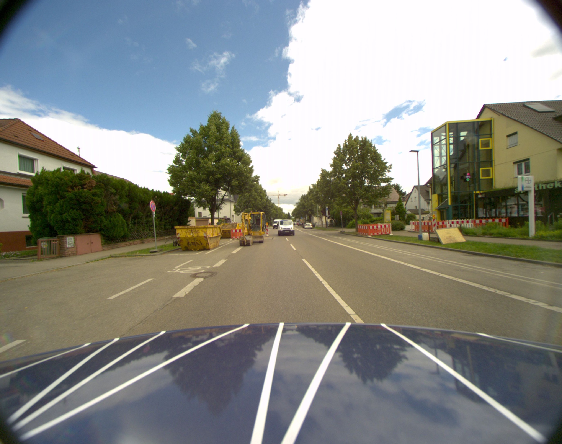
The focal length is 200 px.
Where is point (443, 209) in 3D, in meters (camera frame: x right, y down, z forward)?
(16.24, -1.50, 19.85)

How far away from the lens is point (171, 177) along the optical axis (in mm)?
19530

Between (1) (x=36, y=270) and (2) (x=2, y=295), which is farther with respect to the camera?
(1) (x=36, y=270)

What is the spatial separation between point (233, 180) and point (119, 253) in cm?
1176

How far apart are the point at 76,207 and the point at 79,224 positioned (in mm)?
878

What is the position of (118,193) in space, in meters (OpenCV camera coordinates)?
(-10.46, -1.96, 12.64)

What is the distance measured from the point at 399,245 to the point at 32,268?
1856 centimetres

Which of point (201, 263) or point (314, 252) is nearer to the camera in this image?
point (201, 263)

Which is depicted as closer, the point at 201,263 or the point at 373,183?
the point at 201,263

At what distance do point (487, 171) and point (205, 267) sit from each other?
27.6 metres

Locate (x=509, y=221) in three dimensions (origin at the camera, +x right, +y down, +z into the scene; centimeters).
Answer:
(1840, -18, 1598)

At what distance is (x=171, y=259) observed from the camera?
986cm

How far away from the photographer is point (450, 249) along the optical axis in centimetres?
993

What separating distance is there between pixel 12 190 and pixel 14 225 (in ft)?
7.13

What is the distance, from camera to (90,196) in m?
10.5

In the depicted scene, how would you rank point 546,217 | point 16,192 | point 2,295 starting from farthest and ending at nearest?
point 546,217
point 16,192
point 2,295

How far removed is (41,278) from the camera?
22.2ft

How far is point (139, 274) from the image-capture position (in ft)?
22.8

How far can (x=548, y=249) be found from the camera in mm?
8593

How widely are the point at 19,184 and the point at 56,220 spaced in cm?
597

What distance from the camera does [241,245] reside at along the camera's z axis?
13.7 meters

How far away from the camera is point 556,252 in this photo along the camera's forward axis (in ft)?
25.5

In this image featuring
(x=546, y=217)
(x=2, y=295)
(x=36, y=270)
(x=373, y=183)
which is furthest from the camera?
(x=373, y=183)
